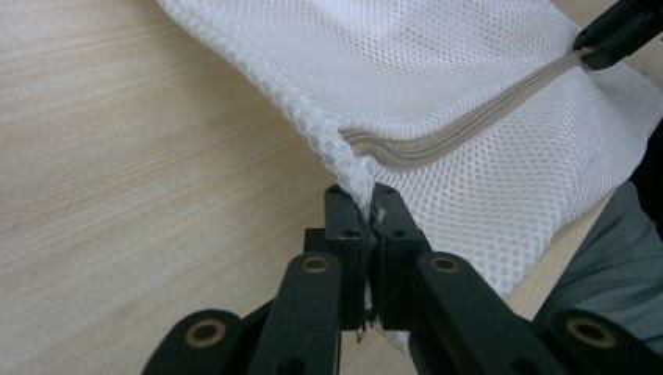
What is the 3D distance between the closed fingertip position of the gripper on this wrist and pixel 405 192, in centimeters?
3.7

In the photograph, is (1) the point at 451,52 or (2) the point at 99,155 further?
(1) the point at 451,52

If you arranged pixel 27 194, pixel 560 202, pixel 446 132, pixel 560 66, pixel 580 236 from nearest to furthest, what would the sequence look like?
1. pixel 27 194
2. pixel 560 202
3. pixel 446 132
4. pixel 580 236
5. pixel 560 66

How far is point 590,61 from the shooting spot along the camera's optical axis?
24.1 cm

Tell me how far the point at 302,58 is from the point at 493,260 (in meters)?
0.14

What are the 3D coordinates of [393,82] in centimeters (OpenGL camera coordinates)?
(3.6, 6.2, -19.7)

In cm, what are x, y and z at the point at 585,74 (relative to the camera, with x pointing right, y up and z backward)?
(17.9, 8.0, -23.7)

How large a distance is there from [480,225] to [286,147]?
0.301ft

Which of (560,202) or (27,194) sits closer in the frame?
(27,194)

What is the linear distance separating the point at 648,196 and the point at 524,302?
0.30 meters

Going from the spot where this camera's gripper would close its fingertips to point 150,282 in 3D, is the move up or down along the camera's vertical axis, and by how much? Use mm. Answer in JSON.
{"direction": "down", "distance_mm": 25}

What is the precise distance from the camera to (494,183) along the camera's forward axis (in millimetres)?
160

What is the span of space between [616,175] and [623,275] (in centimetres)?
15.4

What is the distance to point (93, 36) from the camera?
0.15 meters

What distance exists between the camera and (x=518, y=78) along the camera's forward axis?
21.0 cm

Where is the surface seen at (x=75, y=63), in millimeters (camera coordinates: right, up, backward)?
(-110, 54, -144)

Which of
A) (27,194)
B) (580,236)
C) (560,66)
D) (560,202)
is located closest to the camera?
(27,194)

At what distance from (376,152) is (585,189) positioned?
127 mm

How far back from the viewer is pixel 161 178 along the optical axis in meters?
0.14

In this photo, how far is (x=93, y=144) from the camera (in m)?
0.13

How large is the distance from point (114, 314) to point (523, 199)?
0.16 m

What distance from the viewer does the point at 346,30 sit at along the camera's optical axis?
208 mm

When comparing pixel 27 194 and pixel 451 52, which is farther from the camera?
pixel 451 52

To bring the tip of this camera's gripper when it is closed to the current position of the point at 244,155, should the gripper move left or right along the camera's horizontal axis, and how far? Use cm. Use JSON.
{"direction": "left", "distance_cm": 4.9}

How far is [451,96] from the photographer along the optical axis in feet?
0.63

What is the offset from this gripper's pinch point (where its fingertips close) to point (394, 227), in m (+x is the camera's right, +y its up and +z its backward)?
(0.006, -0.002, 0.031)

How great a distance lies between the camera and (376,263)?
84mm
